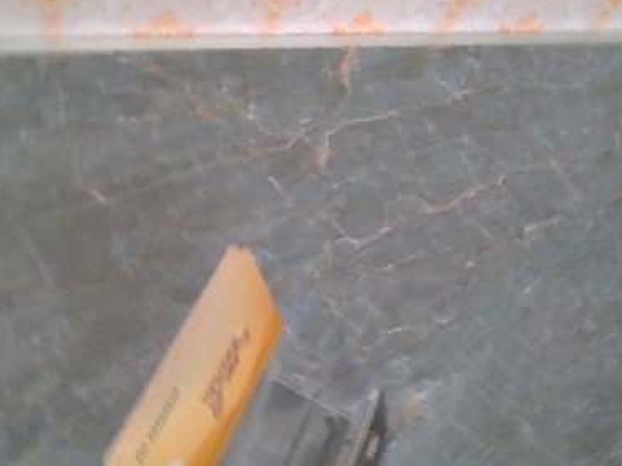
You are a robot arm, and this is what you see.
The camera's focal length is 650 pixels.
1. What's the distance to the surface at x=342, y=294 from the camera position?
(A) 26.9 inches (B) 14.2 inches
(B) 14.2 inches
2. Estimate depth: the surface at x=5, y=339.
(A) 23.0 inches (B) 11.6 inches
(B) 11.6 inches
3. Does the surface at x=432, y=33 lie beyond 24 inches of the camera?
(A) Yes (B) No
(B) No
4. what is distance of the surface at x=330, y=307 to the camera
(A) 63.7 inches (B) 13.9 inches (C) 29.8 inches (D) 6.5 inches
(B) 13.9 inches
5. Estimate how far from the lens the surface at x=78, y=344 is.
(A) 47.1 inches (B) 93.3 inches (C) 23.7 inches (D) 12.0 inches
(D) 12.0 inches
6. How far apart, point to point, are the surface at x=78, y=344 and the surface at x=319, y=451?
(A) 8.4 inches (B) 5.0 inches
(B) 5.0 inches
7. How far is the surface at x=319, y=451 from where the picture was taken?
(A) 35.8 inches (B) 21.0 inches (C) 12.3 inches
(C) 12.3 inches
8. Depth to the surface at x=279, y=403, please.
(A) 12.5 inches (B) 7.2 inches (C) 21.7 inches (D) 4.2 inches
(A) 12.5 inches
